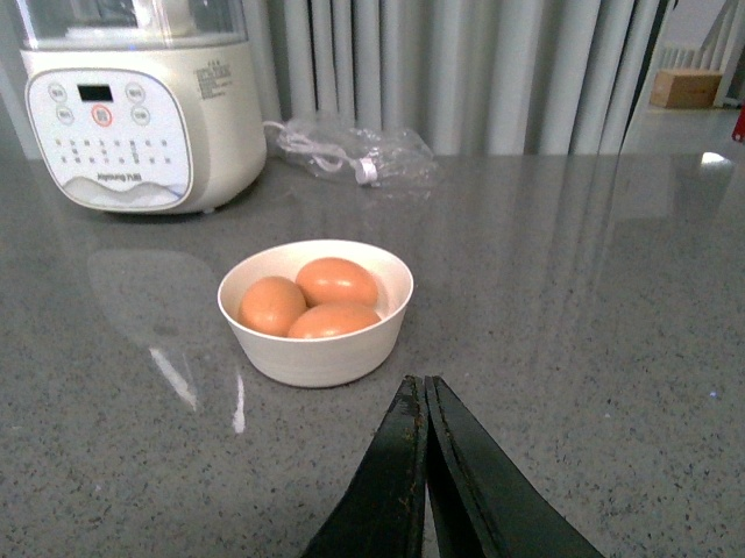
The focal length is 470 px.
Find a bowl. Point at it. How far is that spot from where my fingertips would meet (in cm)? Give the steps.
Where the fingertips would meet: at (409, 388), depth: about 10.0 cm
Bowl: at (332, 360), depth: about 25.3 cm
Forward = object depth - fingertip depth = 25.3 - 10.0 = 15.3 cm
Right of the fingertips: about -3.0 cm
Down from the fingertips: about 1.9 cm
Distance = sqrt(forward^2 + right^2 + down^2) = sqrt(15.3^2 + (-3.0)^2 + 1.9^2) = 15.7 cm
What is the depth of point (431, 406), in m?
0.087
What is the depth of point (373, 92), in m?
0.685
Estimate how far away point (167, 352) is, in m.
0.306
